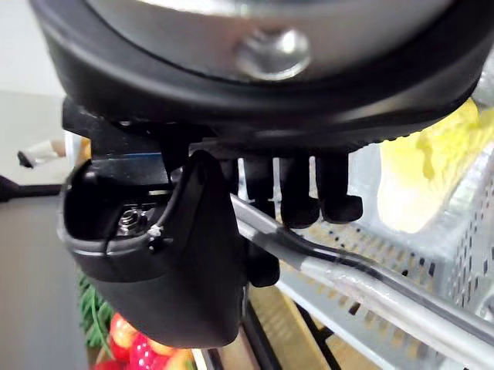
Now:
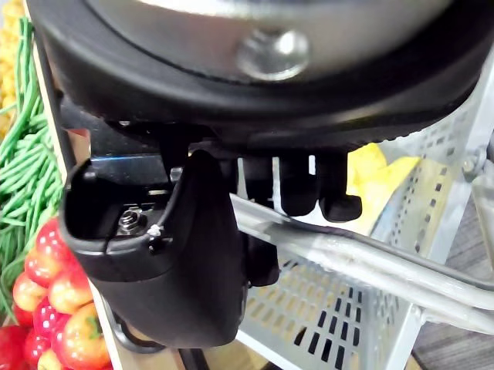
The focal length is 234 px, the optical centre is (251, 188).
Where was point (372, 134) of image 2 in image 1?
on the gripper
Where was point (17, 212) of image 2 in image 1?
hidden
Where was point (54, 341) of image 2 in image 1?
out of view
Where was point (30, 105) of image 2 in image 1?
hidden
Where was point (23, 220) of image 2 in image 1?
hidden
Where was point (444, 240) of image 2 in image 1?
out of view
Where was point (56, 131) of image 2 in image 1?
hidden
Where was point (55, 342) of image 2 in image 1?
out of view
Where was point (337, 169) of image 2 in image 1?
on the gripper
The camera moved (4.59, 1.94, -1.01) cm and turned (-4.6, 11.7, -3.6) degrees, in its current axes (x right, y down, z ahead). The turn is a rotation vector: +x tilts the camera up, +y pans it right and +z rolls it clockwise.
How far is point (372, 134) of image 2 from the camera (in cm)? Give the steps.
In image 1: it moves with the camera, so can't triangulate
Depth ≈ 6.1 cm
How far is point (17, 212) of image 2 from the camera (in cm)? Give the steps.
In image 1: hidden, so can't triangulate
Depth ≈ 41.3 cm
